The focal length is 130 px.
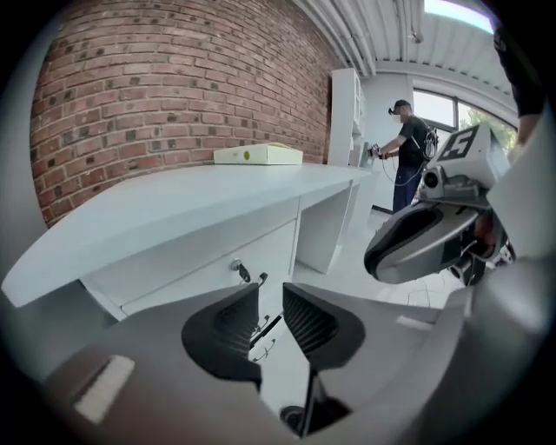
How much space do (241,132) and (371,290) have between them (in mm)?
1333

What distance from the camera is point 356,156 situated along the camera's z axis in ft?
5.316

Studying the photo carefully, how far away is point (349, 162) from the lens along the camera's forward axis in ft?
5.215

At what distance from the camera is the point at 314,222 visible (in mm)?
840

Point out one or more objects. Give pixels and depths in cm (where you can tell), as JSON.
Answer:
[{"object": "person", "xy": [408, 152]}, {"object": "drawer", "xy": [216, 270], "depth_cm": 15.6}]

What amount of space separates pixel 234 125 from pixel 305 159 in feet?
2.604

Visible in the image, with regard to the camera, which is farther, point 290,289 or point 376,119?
point 376,119

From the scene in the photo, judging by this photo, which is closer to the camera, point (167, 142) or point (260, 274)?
point (260, 274)

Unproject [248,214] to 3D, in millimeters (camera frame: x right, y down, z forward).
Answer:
(-35, -7, 165)

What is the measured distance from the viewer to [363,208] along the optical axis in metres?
1.338

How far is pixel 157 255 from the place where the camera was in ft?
0.314

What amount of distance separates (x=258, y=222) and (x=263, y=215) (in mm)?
12

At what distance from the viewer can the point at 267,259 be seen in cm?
23.6

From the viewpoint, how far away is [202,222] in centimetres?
6.4

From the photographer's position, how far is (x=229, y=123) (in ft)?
1.893

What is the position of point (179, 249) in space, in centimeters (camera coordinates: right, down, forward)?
(-9.5, 2.9, 11.1)

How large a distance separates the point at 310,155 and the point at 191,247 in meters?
1.401

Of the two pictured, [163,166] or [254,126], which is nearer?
[163,166]
